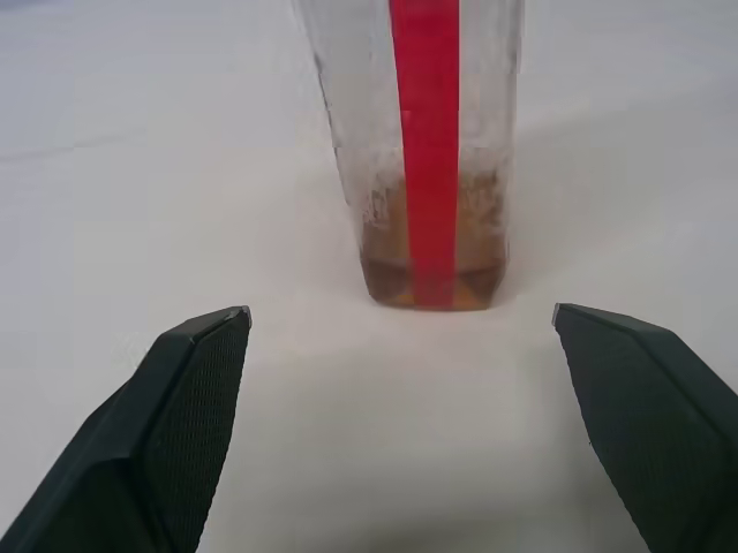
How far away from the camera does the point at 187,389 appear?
6.9 cm

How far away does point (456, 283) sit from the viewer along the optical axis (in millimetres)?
129

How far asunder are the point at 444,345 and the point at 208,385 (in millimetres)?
70

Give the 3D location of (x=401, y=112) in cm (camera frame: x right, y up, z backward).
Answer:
(0.7, 3.6, -9.8)

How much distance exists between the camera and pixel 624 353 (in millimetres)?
76

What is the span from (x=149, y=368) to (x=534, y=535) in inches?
2.83

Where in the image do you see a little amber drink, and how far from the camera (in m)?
[432,283], 0.130 m

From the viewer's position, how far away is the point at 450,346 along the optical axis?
127 millimetres

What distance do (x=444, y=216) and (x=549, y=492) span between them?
65 mm

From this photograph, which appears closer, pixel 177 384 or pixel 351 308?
pixel 177 384

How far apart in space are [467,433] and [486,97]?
7.4 centimetres

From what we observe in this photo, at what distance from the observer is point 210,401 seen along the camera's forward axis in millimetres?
77

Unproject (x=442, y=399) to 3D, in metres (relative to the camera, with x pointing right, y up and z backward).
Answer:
(0.018, -0.030, -0.112)

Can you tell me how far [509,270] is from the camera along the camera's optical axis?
0.468 ft

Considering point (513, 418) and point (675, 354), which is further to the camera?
point (513, 418)

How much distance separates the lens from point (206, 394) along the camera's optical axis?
76mm

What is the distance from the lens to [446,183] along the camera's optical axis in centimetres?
10.8

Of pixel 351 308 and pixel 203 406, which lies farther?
pixel 351 308
